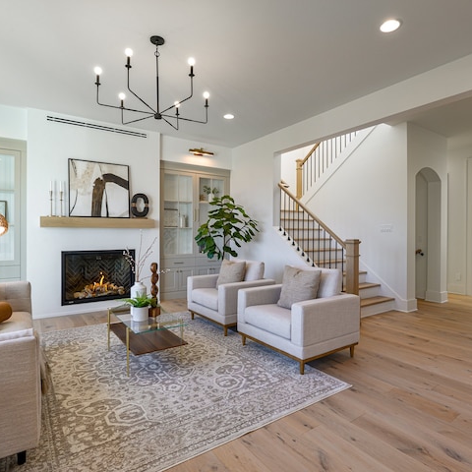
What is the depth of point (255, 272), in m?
4.379
